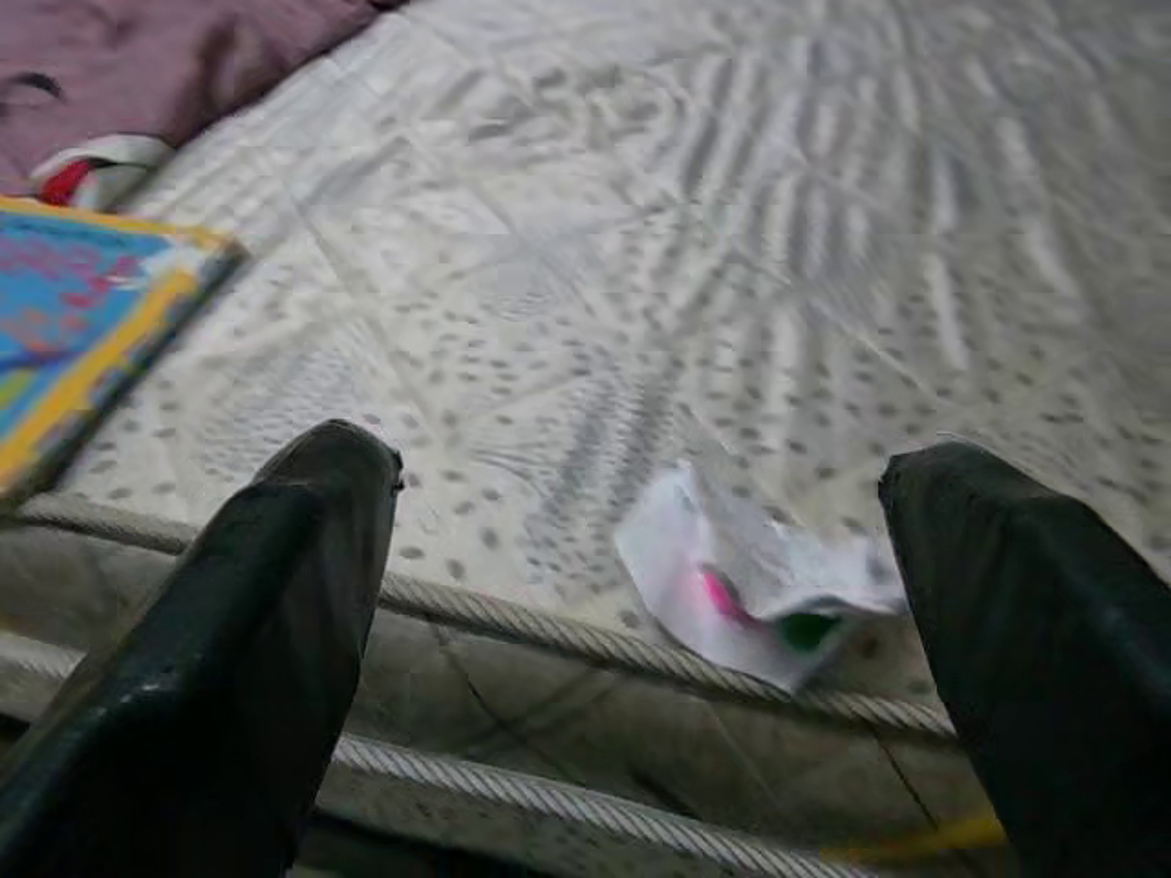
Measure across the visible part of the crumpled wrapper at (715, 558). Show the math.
True size ≈ 8.5 cm
Edges: (626, 512), (852, 629)
Size in the image = √((852 - 626)² + (629 - 512)²) = 254 px
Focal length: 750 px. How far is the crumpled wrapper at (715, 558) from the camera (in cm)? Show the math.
Distance = focal length · true size / size in the image = 750 · 8.5 / 254 = 25.1 cm
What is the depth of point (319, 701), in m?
0.074
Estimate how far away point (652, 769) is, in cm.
25.0
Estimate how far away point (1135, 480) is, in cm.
29.1
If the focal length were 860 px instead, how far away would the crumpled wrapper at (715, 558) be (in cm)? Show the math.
Distance = focal length · true size / size in the image = 860 · 8.5 / 254 = 28.8 cm
